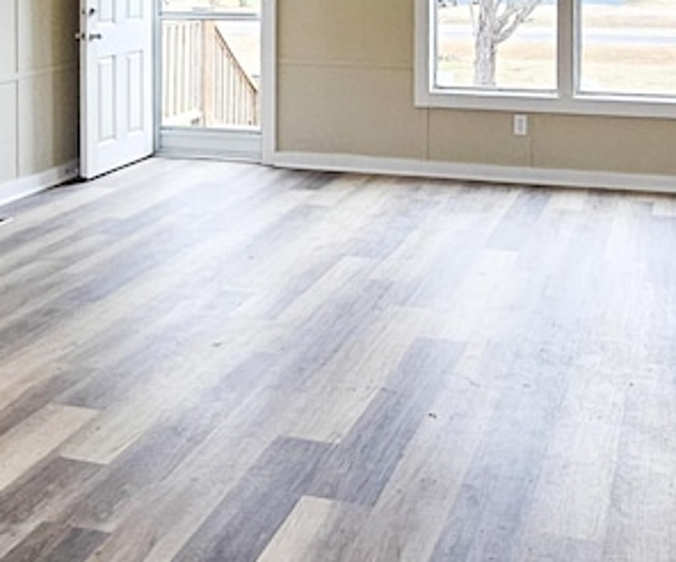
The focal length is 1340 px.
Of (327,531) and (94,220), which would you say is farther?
(94,220)

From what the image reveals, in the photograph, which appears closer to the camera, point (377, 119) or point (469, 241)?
point (469, 241)

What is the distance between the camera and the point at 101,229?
6.51m

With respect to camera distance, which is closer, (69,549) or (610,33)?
(69,549)

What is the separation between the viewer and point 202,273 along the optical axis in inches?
223

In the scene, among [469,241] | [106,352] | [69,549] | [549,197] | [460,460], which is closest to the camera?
[69,549]

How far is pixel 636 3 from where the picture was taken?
7.92 meters

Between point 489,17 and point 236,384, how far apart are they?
4621 millimetres

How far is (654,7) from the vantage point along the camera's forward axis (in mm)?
7898

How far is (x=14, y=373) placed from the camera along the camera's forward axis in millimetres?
4221

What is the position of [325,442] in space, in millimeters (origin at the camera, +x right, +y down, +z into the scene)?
(-38, 437, 3725)

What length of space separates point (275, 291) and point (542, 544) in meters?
2.42

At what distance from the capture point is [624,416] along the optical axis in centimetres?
400

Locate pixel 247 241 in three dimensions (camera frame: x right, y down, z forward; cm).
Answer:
(-43, -19, 634)

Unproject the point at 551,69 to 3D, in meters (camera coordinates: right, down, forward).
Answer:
(1.28, -1.28, 8.18)

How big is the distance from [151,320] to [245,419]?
1114mm

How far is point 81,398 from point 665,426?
5.53ft

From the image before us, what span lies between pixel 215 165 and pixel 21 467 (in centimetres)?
530

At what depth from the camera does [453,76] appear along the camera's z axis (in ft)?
27.4

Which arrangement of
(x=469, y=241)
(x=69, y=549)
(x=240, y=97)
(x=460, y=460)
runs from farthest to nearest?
1. (x=240, y=97)
2. (x=469, y=241)
3. (x=460, y=460)
4. (x=69, y=549)

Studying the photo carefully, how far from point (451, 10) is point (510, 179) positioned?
110 centimetres

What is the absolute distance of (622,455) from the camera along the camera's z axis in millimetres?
3696

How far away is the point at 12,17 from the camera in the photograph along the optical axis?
7.12 meters
